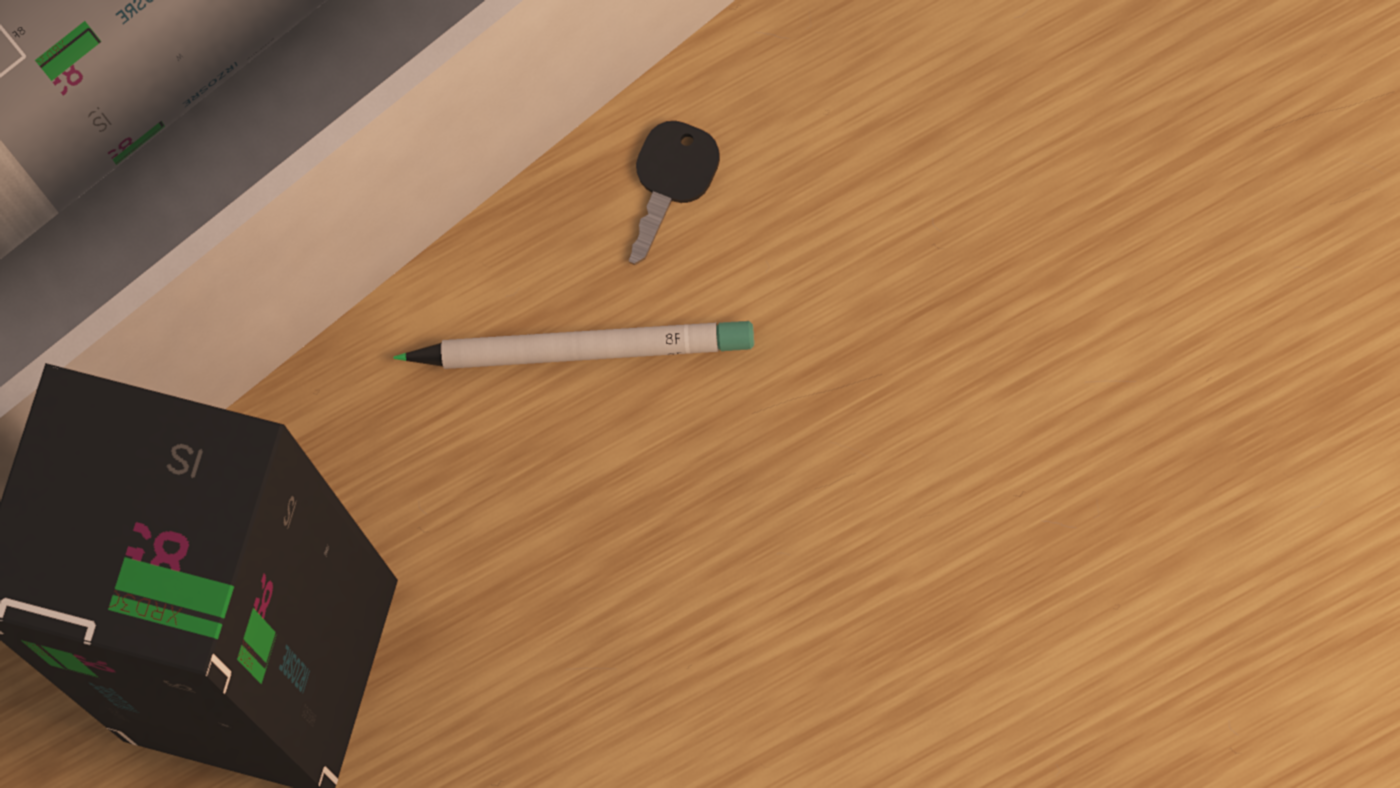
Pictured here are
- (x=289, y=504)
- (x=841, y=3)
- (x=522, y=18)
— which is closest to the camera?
(x=289, y=504)

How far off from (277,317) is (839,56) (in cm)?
19.2

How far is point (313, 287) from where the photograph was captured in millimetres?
1342

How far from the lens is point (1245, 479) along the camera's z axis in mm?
1341

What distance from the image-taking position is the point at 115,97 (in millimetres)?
1336

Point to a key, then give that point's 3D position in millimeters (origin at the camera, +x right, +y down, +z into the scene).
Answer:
(672, 175), at (-8, -67, 1377)

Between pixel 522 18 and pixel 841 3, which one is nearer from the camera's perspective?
pixel 522 18

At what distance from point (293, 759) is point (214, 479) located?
13.7 cm

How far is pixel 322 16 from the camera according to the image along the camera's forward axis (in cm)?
140.0

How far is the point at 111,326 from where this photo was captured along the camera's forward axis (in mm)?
1258

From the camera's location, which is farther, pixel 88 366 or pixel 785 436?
pixel 785 436

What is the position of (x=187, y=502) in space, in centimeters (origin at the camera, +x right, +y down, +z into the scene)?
(-13.3, 2.8, 116.6)

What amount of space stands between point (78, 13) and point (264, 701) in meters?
0.231

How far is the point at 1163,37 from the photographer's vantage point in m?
1.377

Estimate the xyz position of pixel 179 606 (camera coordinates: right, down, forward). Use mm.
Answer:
(-134, 55, 1159)

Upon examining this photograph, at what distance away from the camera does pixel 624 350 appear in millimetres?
1360

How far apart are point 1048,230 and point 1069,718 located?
15.0cm

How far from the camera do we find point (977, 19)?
1384 mm
